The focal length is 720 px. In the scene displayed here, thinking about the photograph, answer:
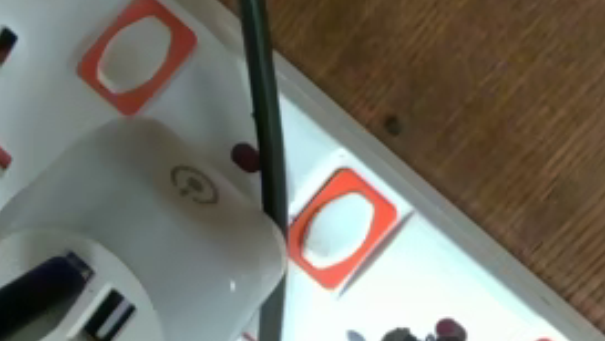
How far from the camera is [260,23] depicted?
0.13 meters

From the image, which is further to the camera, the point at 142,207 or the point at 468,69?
the point at 468,69

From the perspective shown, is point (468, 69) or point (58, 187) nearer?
point (58, 187)

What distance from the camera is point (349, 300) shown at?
0.15 metres

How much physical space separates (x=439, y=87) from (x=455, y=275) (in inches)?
1.66

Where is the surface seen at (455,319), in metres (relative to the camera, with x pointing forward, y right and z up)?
(0.148, 0.032, -0.031)

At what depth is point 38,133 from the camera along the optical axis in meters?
0.17

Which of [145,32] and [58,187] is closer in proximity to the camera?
[58,187]

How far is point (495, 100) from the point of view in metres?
0.16

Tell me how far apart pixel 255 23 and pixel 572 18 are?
69 mm

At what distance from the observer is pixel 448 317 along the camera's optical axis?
0.15 meters

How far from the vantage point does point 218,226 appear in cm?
12.9

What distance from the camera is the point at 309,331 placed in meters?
0.16

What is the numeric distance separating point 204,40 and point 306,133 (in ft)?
0.09

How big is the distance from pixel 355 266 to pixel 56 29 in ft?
0.26

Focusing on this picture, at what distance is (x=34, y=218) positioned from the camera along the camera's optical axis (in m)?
0.13

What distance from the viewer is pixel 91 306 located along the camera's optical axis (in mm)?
131

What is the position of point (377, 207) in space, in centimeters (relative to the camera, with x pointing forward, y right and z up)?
(15.0, 1.6, -0.7)

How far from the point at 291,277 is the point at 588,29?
0.270 ft

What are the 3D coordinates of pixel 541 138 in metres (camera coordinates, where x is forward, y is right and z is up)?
(0.156, 0.054, 0.007)
